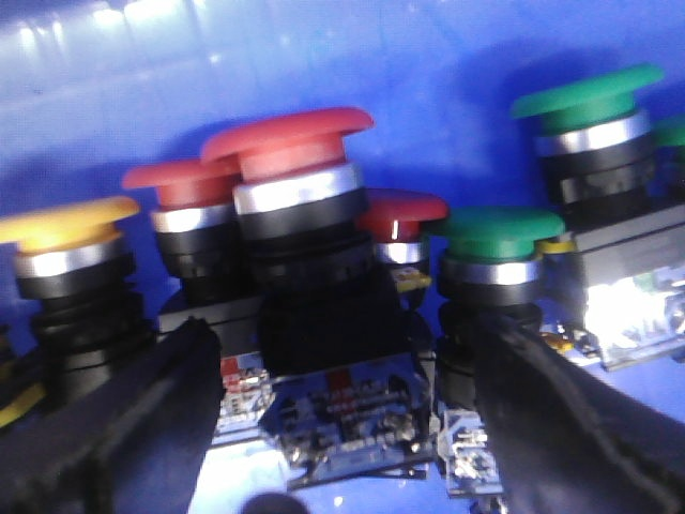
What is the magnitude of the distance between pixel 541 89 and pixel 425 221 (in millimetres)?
59

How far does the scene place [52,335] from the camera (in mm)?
128

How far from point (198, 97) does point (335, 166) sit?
0.062 meters

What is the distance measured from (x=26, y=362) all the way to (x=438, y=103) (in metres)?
0.131

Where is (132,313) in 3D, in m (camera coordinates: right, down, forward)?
(-0.054, 0.020, 0.137)

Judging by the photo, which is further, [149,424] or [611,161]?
[611,161]

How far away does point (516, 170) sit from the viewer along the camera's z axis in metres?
0.160

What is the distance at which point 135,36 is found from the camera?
0.149m

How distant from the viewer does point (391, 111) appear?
157mm

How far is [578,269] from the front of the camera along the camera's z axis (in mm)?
141

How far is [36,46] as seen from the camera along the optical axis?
14.7 centimetres

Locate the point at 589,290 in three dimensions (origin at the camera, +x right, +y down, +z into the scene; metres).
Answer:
(0.065, 0.015, 0.140)

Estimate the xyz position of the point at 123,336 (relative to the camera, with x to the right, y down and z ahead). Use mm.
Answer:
(-56, 26, 135)

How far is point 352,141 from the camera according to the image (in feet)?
0.514

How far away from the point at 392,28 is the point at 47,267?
0.112 m

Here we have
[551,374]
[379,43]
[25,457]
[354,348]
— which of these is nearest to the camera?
[25,457]

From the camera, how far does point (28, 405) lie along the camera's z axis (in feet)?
0.381

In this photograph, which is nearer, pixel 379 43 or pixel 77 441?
pixel 77 441

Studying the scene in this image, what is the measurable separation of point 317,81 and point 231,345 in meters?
0.078

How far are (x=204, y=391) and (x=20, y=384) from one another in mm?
49

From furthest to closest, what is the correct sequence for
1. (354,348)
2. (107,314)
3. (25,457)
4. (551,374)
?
(107,314) → (354,348) → (551,374) → (25,457)

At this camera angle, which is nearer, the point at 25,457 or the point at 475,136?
the point at 25,457

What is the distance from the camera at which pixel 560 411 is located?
78 mm
